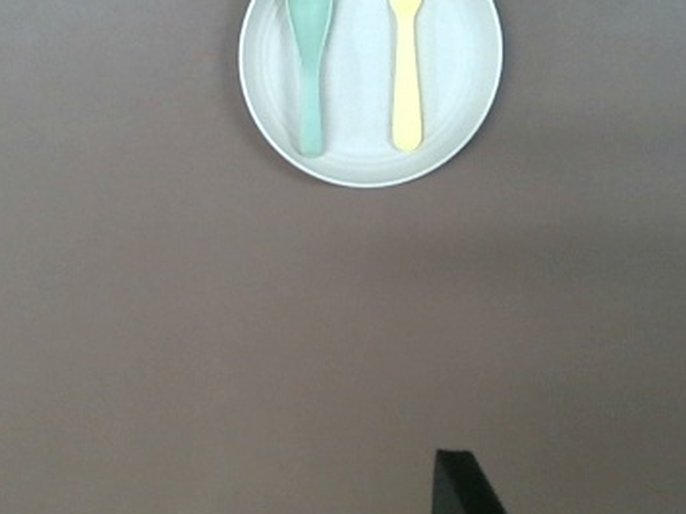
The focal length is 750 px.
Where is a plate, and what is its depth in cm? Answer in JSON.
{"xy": [371, 142], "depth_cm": 60.7}
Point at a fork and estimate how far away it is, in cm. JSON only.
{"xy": [406, 49], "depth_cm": 58.3}
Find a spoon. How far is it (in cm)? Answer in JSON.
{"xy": [310, 57], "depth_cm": 58.1}
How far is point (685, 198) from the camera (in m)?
0.60
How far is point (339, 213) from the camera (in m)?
0.62
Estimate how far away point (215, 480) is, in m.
0.68
